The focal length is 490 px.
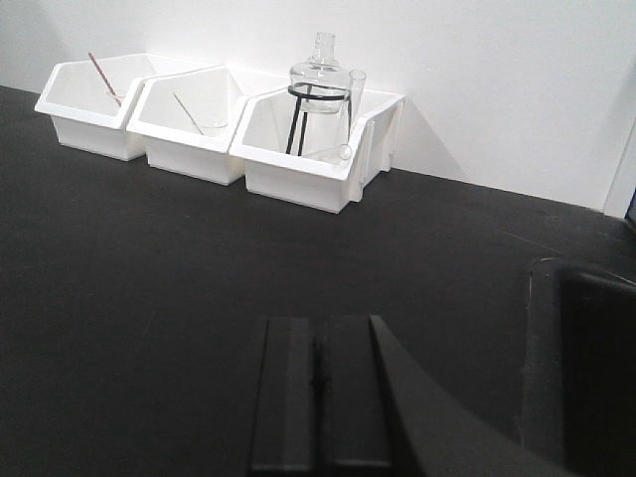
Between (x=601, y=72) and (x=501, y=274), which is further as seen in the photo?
(x=601, y=72)

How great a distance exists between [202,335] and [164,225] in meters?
0.195

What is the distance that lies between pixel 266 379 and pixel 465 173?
2.246 ft

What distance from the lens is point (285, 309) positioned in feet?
1.382

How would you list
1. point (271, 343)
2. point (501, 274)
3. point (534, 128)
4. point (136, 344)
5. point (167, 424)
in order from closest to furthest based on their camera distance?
point (271, 343), point (167, 424), point (136, 344), point (501, 274), point (534, 128)

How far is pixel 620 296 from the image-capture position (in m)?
0.487

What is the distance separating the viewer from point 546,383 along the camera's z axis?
14.30 inches

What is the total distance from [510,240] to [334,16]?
1.327 feet

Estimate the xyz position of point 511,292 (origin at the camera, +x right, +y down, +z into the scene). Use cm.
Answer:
(18.4, 6.6, 47.4)

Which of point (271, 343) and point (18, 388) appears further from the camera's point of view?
point (18, 388)

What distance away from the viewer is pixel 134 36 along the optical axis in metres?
0.865

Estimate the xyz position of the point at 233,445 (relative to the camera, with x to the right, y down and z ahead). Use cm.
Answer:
(-1.3, 3.4, 7.6)

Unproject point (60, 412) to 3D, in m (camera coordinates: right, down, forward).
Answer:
(-0.162, 0.118, 0.309)

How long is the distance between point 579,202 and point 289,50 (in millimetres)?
477

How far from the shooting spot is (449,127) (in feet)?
2.337

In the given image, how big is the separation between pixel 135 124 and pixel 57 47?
44.1cm

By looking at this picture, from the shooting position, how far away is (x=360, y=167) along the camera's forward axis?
61.2 centimetres

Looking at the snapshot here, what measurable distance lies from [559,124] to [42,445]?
65.8cm

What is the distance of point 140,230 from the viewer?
52.7 centimetres

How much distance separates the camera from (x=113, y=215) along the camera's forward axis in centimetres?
55.2

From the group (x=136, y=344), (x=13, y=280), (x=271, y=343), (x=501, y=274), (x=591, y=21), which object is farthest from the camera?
(x=591, y=21)

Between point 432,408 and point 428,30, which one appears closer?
point 432,408

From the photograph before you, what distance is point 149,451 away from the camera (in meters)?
0.289
